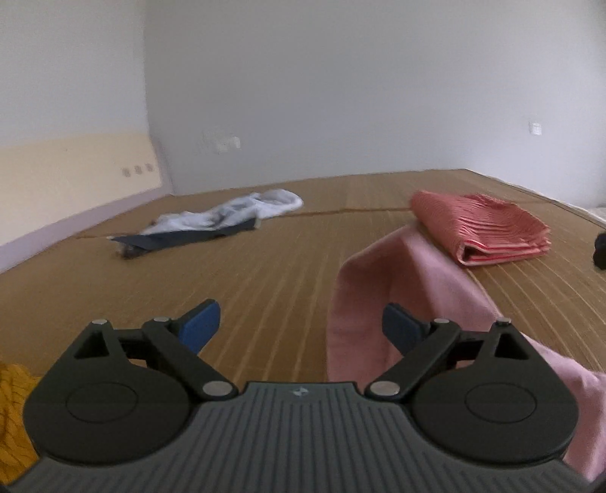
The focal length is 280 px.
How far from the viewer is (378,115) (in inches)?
60.24

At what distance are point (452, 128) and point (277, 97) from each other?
3.602 feet

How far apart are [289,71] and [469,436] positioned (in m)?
1.855

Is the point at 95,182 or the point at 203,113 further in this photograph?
the point at 203,113

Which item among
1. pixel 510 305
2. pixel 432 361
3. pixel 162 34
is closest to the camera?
pixel 432 361

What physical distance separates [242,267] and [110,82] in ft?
6.133

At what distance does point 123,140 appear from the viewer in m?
1.513

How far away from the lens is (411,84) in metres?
1.419

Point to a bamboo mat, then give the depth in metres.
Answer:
(265,258), 0.548 metres

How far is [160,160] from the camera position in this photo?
183.2 cm

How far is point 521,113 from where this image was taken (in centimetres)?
130.0

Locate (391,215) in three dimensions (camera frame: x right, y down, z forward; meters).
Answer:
(0.227, -0.069, 0.709)

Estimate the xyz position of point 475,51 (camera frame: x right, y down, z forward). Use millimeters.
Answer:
(1088, -1200, 1230)

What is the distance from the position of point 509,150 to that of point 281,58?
158.4 cm

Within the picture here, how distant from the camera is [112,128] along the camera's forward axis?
145.4 centimetres

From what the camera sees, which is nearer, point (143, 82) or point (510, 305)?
point (510, 305)

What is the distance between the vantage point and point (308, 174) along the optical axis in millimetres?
1732

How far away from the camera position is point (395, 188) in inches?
41.54
